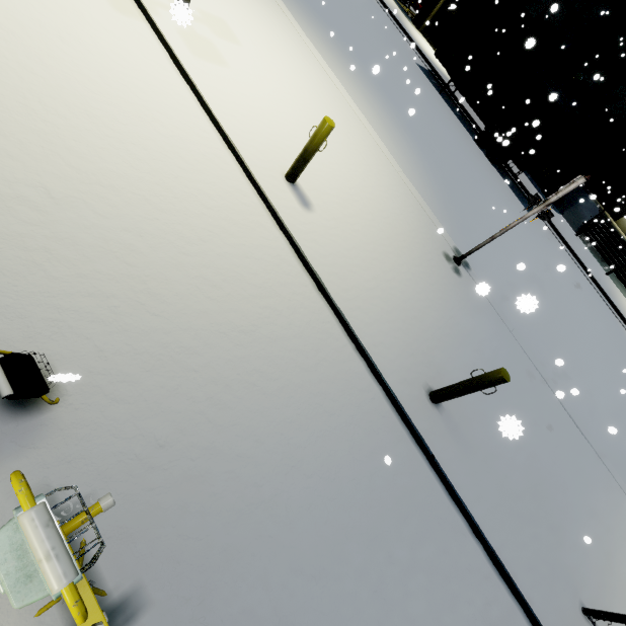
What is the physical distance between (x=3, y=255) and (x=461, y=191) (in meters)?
13.1

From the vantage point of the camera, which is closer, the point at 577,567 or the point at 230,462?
the point at 230,462

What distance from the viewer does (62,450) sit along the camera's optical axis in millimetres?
2442

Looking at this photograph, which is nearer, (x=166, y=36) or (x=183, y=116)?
(x=183, y=116)

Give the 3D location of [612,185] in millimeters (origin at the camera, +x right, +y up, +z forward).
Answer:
(28082, 11925, 30328)

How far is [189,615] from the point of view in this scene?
244cm

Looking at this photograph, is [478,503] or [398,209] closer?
[478,503]

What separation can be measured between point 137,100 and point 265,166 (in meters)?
1.95

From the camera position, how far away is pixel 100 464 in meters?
2.54

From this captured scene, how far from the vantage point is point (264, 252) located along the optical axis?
461cm

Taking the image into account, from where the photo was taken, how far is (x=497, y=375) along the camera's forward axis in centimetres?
424

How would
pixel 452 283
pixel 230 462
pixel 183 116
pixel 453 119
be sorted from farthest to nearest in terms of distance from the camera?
pixel 453 119
pixel 452 283
pixel 183 116
pixel 230 462

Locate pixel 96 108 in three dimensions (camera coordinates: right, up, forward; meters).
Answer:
(-2.73, 2.57, 4.07)

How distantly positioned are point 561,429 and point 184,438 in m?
7.99

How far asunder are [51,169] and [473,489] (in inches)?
258

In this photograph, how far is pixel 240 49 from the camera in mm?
6716

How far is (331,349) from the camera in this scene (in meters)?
4.48

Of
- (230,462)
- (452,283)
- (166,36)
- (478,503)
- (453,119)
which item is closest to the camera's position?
(230,462)

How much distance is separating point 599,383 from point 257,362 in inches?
507

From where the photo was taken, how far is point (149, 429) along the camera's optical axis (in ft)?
9.29

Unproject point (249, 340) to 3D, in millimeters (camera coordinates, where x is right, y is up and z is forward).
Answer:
(-742, -327, 3803)

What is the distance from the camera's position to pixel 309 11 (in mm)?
11635

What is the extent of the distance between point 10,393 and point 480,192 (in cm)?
1583
